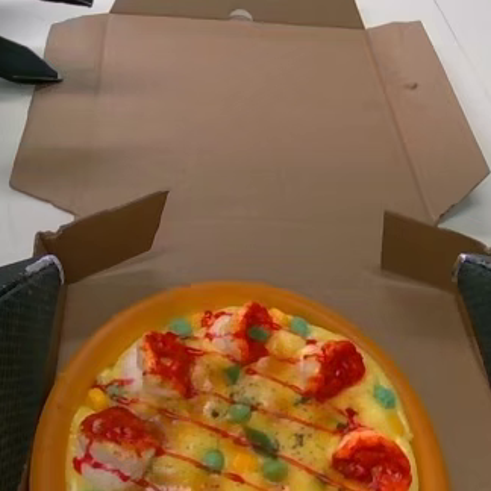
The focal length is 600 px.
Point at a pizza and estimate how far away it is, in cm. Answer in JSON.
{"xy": [240, 446], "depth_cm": 24.7}
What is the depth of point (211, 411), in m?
0.254
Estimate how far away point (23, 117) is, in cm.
39.2
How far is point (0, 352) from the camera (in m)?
0.075
